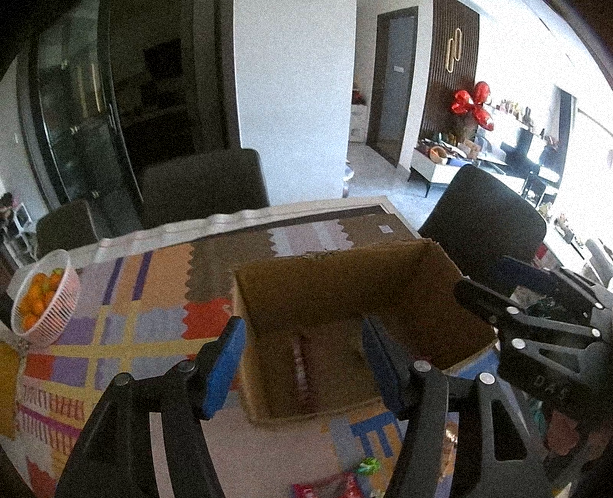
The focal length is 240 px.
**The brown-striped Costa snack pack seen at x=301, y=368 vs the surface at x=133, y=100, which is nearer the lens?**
brown-striped Costa snack pack seen at x=301, y=368

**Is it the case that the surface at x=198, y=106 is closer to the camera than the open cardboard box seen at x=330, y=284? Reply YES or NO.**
NO

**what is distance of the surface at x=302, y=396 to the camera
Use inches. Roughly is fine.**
10

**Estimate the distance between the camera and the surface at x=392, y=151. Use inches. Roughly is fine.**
113

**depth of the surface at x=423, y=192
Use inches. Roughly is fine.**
85

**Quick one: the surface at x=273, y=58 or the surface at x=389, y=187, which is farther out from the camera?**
surface at x=389, y=187

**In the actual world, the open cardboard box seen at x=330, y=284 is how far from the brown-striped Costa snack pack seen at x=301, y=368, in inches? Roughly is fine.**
5

